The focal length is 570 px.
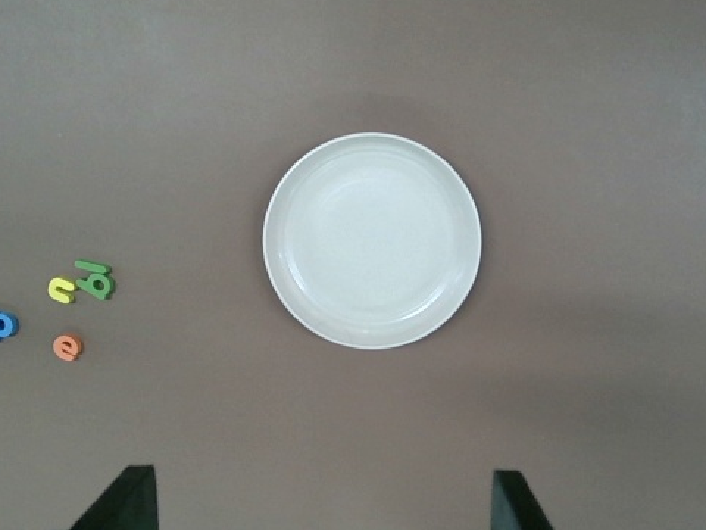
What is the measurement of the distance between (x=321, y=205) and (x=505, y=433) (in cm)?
29.2

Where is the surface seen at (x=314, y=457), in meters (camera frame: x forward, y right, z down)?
(0.587, -0.040, 0.199)

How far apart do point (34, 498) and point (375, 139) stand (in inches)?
21.02

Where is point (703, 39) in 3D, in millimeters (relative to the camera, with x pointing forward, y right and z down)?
(487, 306, -197)

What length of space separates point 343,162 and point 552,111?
0.635 ft

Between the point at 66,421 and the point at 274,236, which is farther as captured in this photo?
the point at 66,421

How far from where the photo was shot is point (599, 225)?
52.3 centimetres

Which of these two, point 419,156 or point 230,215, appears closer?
point 419,156

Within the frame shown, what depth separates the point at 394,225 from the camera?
53.2cm

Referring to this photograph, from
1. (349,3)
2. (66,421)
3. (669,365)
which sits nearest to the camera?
(349,3)

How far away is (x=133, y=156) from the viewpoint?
21.44 inches

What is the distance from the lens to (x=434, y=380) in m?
0.562

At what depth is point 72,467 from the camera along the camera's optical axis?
61.2 cm

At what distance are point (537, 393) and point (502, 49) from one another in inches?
12.85

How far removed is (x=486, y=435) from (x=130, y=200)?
1.376 feet

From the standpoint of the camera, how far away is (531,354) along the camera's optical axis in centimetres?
54.9

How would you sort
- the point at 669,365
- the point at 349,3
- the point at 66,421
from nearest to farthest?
the point at 349,3, the point at 669,365, the point at 66,421

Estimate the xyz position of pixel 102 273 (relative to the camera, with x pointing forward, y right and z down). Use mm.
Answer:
(562, -245, 8)

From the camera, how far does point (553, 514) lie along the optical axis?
1.893 feet

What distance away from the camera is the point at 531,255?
532mm

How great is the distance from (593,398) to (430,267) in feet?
0.688

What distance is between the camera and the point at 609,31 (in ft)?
1.615

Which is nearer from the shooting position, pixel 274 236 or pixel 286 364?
pixel 274 236
